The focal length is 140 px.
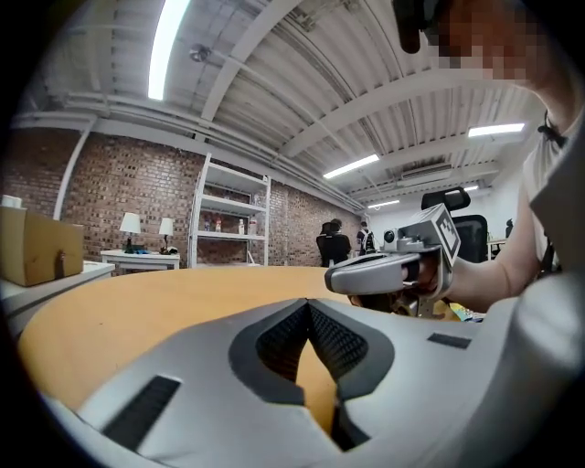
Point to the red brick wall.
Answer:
(119, 191)

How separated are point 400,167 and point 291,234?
3.461 meters

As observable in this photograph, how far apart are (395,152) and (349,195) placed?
88.22 inches

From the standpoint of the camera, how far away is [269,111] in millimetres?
1739

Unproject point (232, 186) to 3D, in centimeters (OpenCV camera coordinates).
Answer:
(-110.2, -69.2, 200.4)

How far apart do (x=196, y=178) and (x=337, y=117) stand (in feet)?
7.630

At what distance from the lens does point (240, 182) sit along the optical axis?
189.6cm

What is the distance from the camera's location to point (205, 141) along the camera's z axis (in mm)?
1823

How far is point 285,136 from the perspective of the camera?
2308 millimetres

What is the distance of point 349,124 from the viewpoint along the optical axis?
202.4cm

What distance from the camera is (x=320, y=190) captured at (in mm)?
3920

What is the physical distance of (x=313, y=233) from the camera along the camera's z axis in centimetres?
352.4

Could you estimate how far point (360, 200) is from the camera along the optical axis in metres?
4.772

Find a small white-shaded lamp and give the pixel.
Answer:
(131, 221)

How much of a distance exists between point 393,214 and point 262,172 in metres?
4.263

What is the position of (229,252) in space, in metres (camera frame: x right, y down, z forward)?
(-1.157, 0.371, 2.051)

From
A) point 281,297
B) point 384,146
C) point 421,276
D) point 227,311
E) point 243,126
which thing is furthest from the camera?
point 384,146

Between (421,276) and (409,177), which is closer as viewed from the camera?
(421,276)

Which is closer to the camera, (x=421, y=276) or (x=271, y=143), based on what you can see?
(x=421, y=276)
